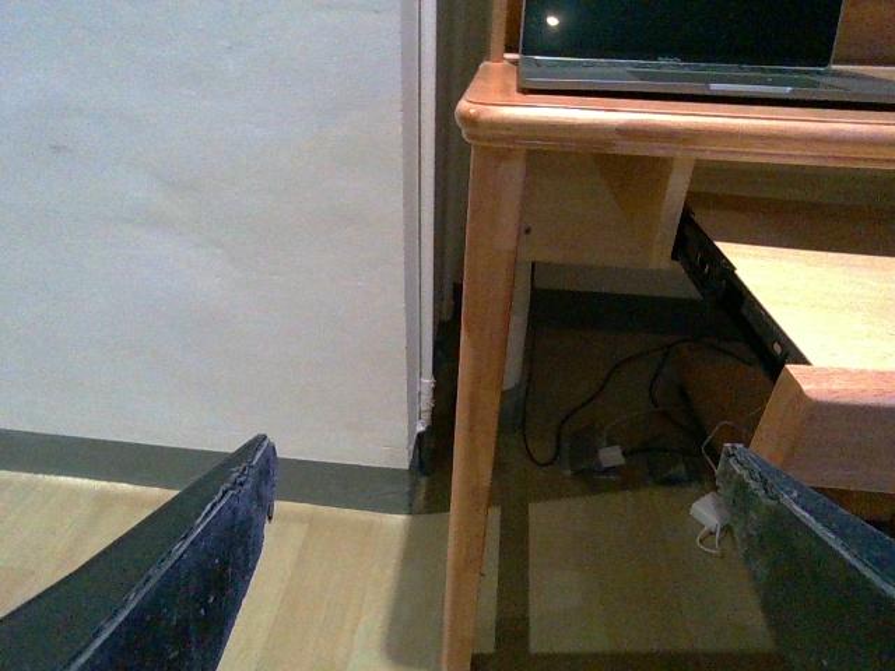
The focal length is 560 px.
Question: In this image, how far are the gripper's fingertips from the desk leg at <476, 393>?
Answer: ~0.381 m

